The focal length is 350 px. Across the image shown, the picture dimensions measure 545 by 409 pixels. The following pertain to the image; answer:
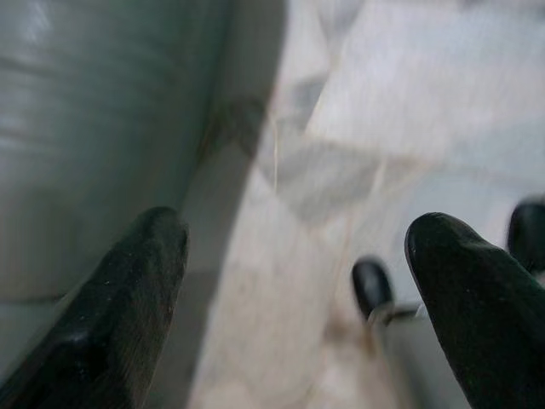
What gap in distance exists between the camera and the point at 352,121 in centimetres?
67.2

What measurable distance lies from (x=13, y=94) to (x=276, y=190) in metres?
0.472

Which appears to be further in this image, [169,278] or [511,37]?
[511,37]

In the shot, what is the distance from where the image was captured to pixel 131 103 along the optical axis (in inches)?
13.13

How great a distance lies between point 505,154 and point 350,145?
274 mm

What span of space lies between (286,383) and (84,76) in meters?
0.628

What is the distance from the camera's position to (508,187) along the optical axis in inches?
24.26

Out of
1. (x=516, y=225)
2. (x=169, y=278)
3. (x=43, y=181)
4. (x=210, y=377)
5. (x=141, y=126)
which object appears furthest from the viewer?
(x=210, y=377)

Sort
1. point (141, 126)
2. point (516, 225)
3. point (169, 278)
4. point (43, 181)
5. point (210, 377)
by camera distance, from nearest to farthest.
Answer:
point (169, 278) → point (43, 181) → point (141, 126) → point (516, 225) → point (210, 377)

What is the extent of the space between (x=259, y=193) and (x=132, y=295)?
0.641m

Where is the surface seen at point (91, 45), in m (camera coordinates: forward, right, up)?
(0.299, -0.161, 0.139)

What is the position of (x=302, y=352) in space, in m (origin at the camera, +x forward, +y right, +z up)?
(0.675, 0.052, -0.286)

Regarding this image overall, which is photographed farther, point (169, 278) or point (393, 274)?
point (393, 274)

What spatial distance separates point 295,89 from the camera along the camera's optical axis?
697 millimetres

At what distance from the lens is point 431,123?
2.115 feet

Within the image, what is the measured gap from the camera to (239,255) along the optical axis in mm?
707

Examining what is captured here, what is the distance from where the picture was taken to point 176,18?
354 millimetres

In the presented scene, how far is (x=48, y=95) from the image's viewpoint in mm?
288

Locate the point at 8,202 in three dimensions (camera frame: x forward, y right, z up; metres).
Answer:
(0.287, -0.223, 0.003)

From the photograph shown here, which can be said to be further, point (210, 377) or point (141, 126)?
point (210, 377)

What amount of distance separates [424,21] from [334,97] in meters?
0.218

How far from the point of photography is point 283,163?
69.6cm

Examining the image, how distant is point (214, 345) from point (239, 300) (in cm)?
11.0
